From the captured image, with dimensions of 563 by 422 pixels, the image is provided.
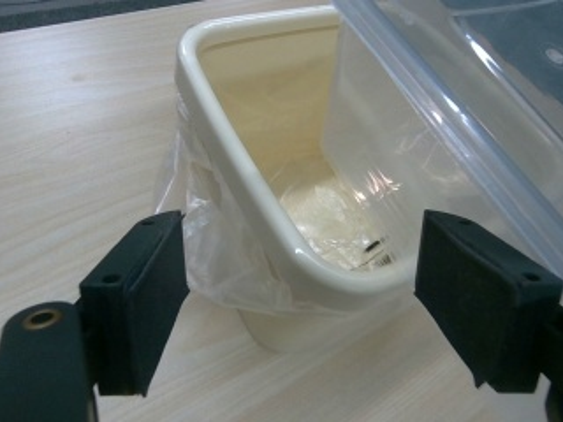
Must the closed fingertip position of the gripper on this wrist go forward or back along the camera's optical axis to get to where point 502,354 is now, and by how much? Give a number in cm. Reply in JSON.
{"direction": "back", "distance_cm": 4.5}

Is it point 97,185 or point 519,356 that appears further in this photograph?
point 97,185

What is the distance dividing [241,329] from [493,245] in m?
0.212

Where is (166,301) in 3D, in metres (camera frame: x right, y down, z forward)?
(-0.026, 0.021, 0.086)

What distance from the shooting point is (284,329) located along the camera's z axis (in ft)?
0.838

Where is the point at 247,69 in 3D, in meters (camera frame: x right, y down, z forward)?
(-0.020, -0.081, 0.219)

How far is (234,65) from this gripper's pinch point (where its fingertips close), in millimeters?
137

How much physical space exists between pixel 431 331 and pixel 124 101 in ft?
1.071

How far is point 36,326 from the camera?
6.4 cm

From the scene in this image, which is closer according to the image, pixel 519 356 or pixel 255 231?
pixel 519 356

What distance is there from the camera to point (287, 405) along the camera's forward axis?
246 mm

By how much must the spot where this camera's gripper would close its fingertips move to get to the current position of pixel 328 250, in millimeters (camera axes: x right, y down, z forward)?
(29, 24, 189)

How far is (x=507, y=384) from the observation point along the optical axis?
71 millimetres

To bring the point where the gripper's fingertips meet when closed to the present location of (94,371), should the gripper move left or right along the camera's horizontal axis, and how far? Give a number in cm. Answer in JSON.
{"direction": "left", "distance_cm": 4.3}

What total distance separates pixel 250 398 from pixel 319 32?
230mm

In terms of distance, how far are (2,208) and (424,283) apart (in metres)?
0.299

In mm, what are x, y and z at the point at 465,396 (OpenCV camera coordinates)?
(131, 132, 272)

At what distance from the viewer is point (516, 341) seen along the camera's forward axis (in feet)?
0.223

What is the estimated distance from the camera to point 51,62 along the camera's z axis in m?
0.352

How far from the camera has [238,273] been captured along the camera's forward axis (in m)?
0.176

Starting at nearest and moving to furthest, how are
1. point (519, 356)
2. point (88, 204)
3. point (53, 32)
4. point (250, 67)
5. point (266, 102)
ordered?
point (519, 356), point (250, 67), point (266, 102), point (88, 204), point (53, 32)

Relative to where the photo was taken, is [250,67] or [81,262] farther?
[81,262]

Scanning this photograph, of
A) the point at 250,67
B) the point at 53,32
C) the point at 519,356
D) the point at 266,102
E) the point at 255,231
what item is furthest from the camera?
the point at 53,32

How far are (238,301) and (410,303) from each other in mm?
178

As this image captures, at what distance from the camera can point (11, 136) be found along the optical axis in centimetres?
30.4

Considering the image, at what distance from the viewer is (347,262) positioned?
0.300 meters

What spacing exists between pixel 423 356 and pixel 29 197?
0.315 metres
